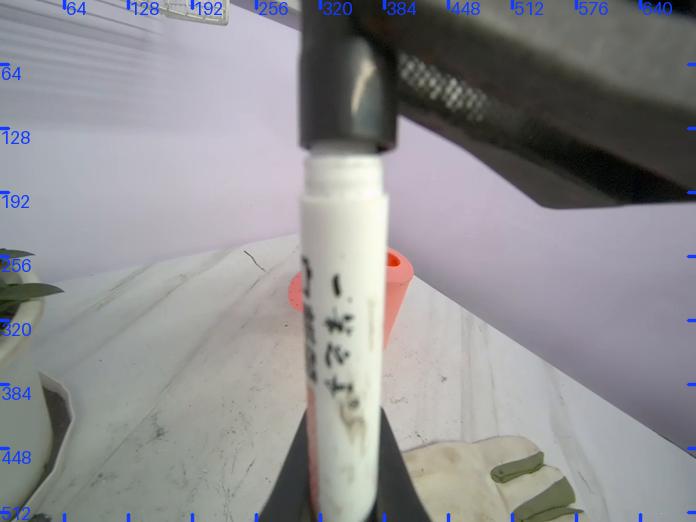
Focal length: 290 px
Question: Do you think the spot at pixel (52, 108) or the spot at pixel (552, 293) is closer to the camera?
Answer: spot at pixel (52, 108)

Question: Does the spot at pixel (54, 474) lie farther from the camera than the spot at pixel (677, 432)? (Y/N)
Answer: N.

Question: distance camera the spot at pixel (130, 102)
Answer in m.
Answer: 0.353

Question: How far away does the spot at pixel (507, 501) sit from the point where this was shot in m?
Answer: 0.281

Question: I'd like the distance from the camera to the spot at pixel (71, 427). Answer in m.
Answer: 0.250

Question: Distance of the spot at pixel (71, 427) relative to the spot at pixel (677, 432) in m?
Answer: 0.748

